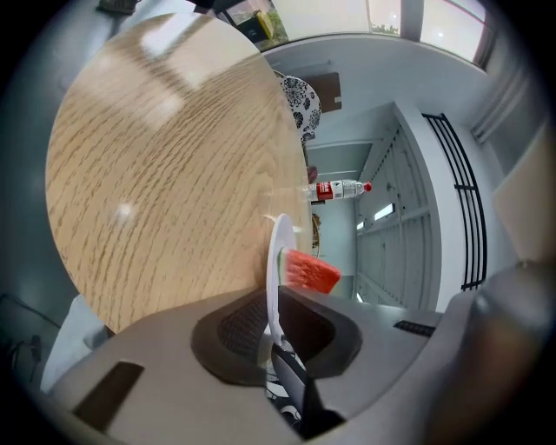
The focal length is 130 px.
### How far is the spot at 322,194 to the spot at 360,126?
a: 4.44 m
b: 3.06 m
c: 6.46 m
b

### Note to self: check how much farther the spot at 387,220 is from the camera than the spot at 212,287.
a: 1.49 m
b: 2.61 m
b

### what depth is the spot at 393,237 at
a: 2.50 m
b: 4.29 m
a

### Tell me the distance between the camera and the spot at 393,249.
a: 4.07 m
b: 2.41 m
b

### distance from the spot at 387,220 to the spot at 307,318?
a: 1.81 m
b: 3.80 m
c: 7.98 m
b

